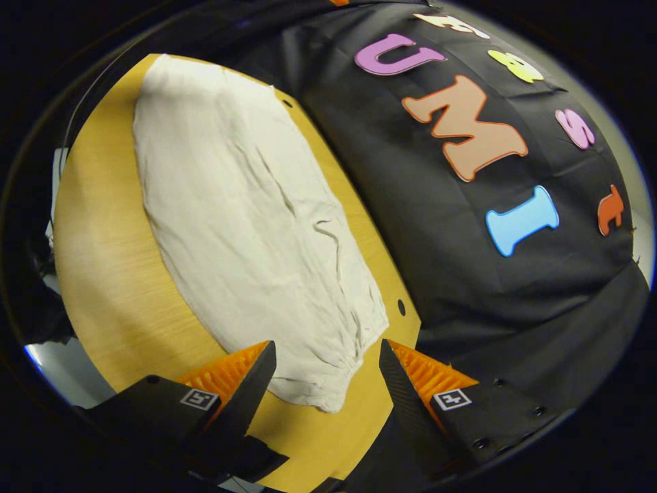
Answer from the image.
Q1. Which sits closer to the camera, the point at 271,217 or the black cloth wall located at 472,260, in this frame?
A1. The point at 271,217, by the look of it.

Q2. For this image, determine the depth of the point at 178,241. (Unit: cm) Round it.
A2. Around 19 cm.

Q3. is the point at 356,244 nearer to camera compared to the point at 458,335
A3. yes

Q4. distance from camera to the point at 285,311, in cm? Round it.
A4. Maybe 26 cm.

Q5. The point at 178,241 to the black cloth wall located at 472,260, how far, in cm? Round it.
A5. approx 74 cm

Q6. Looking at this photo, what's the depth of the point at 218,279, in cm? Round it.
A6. That's 21 cm.

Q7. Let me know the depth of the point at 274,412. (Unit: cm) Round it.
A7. It's roughly 17 cm from the lens.

